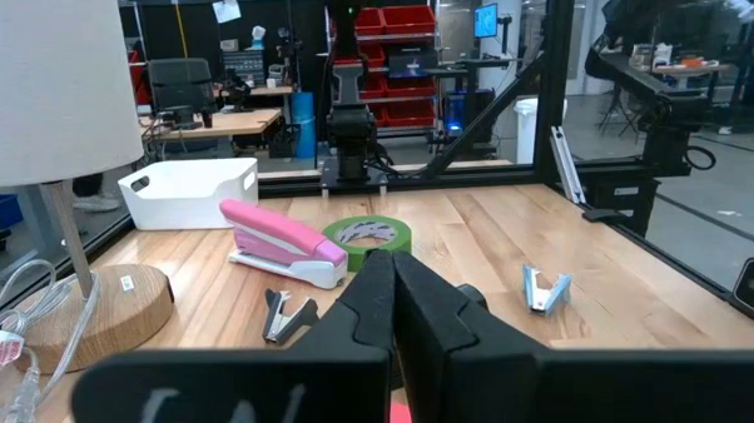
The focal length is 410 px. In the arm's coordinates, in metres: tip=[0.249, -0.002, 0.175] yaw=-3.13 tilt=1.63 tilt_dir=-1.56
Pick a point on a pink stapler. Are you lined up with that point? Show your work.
Pink stapler: pixel (284, 248)
Going straight down, the gripper lands: below the image
Gap right in the image ≈ -0.099 m
Gap up in the image ≈ 0.338 m
Image right, in the arm's axes = (cos(yaw), sin(yaw)) = (cos(-3.13), sin(-3.13)) = (-1.000, -0.012)
Image up, in the arm's axes = (-sin(yaw), cos(yaw)) = (0.012, -1.000)
Move = gap right * image right + gap up * image up = -0.099 * (-1.000, -0.012) + 0.338 * (0.012, -1.000) = (0.103, -0.337) m
Target = tip + move = (0.249, -0.002) + (0.103, -0.337) = (0.352, -0.339) m
Length of the move = sqrt(0.103^2 + (-0.337)^2) = 0.352 m
Lined up (within 0.02 m)? 0.352 >= 0.02, so no
